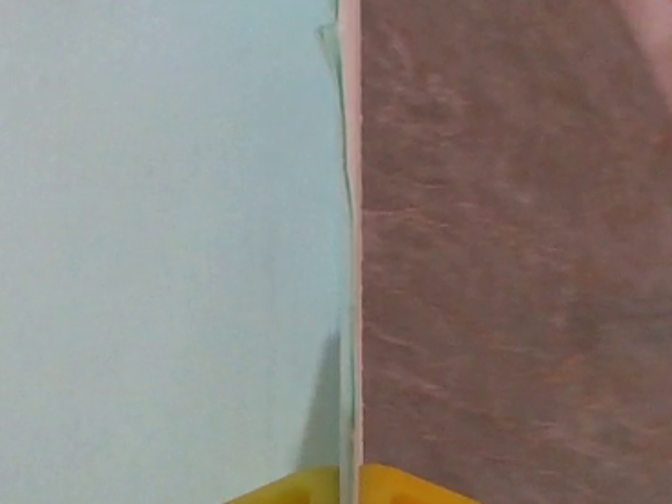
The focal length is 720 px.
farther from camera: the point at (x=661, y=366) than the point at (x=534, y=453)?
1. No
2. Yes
2

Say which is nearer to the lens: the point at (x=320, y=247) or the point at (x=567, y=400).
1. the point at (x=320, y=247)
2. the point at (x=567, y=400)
1

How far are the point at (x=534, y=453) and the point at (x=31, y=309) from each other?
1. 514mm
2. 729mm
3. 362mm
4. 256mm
4

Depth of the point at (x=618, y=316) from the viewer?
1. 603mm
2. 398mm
2

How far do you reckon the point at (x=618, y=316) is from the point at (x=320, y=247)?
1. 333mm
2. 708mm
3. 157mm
1

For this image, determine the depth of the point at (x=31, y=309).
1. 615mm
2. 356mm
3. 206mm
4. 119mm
4

